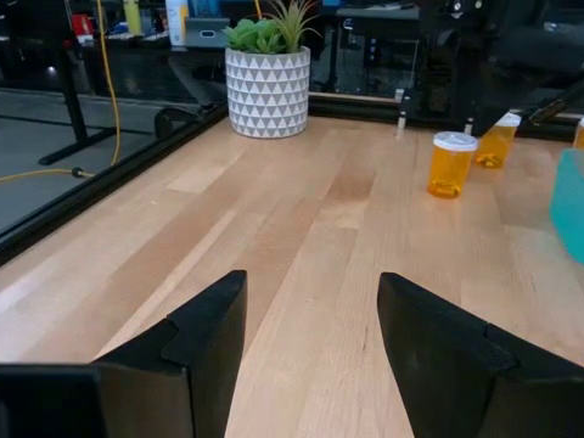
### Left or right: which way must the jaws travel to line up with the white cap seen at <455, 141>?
To center on the white cap seen at <455, 141>, the arm must translate right.

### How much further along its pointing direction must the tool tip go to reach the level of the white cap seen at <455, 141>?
Depth-wise, along the approach, the white cap seen at <455, 141> lies in front of the fingers by 0.347 m.

